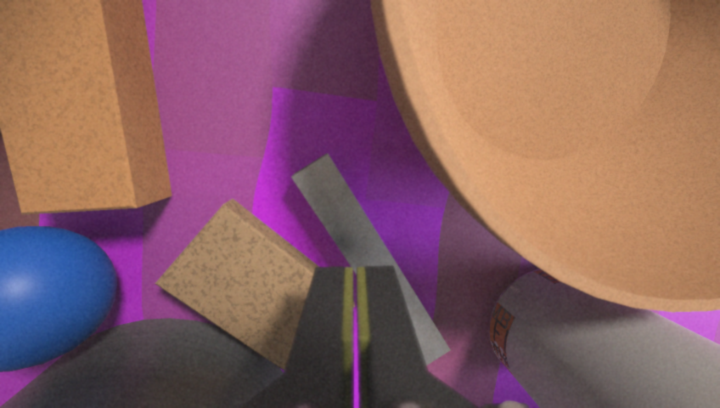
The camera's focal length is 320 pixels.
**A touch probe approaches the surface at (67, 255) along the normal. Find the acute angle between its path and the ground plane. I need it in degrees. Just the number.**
14

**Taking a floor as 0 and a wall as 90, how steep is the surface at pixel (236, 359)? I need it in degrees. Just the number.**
90

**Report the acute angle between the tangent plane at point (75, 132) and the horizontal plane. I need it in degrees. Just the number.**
0

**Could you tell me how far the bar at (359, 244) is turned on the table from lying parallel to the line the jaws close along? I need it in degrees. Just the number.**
59

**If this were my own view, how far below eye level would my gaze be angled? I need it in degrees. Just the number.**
77

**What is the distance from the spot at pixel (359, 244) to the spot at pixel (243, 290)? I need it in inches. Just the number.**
1.8

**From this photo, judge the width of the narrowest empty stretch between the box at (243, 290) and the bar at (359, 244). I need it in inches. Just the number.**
0.3

